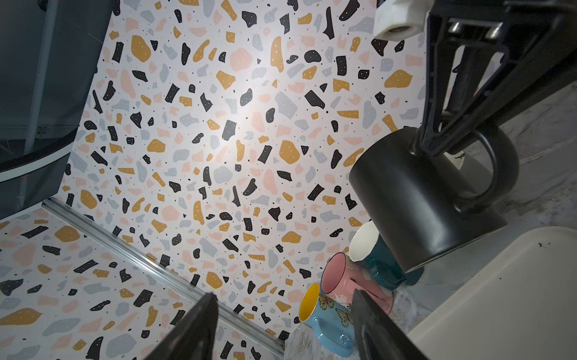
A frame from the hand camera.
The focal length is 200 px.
Does the black mug near (429,215) fall short of being as close to the camera as the pink mug near (345,278)? no
If a point cloud filter discards everything nearer than a cutoff distance, which of the pink mug near (345,278) or the black mug near (429,215) could survive while the other is cut? the pink mug
Would the black mug near (429,215) be on the right or left hand side of a person looking over the camera's shoulder? right
